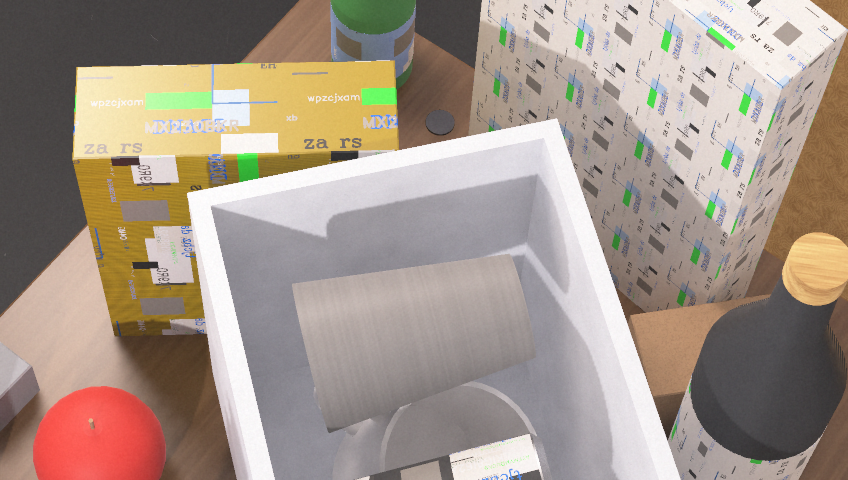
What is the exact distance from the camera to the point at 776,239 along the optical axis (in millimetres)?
1782

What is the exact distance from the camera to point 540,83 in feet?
3.73

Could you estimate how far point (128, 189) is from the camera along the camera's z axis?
41.39 inches

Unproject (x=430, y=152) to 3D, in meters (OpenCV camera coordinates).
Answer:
(0.003, -0.046, 1.022)

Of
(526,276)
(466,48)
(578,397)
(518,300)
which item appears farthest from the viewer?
(466,48)

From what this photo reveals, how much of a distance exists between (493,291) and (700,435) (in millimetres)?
150

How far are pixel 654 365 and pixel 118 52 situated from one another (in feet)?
4.67

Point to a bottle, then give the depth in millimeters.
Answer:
(767, 375), 967 millimeters

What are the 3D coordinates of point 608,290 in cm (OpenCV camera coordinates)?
(9.4, 2.6, 98.6)

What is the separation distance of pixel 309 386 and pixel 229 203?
0.22 metres

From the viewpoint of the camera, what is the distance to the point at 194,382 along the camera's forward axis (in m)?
1.19

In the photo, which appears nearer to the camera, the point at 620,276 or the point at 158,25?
the point at 620,276

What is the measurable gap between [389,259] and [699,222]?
0.18 m

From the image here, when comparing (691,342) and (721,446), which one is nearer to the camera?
(721,446)

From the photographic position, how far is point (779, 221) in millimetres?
1757

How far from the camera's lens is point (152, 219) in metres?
1.08

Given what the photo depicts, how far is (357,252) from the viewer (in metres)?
1.09

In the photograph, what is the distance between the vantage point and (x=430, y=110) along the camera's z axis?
1.30m
